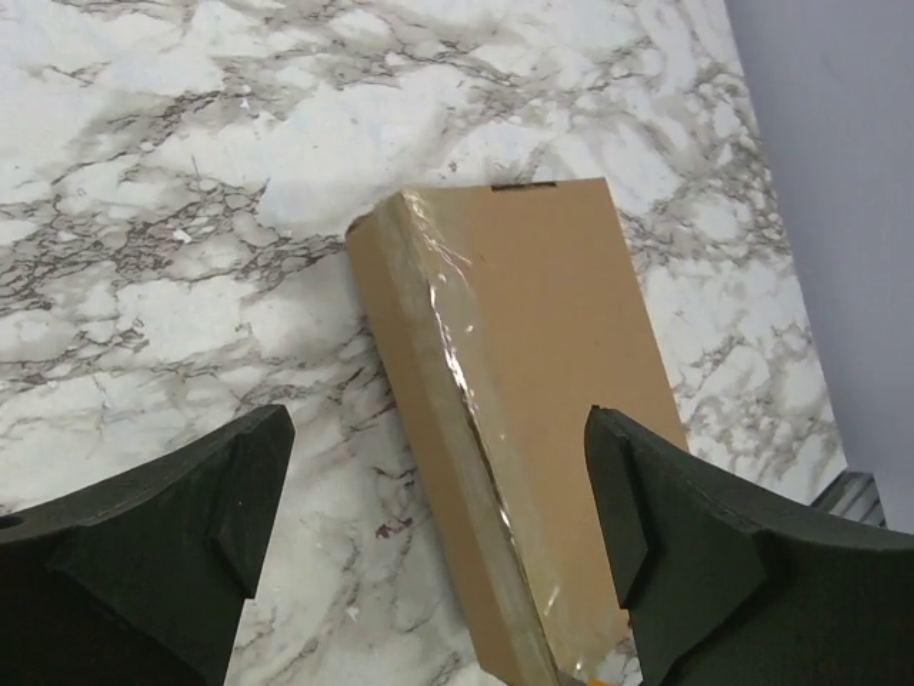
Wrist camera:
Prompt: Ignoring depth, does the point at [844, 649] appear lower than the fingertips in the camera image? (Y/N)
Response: Y.

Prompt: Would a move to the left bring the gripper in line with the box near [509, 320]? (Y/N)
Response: N

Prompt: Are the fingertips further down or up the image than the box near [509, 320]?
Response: The fingertips are further down in the image.

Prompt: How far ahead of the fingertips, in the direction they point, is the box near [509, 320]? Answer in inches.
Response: 5.0 inches from the fingertips.

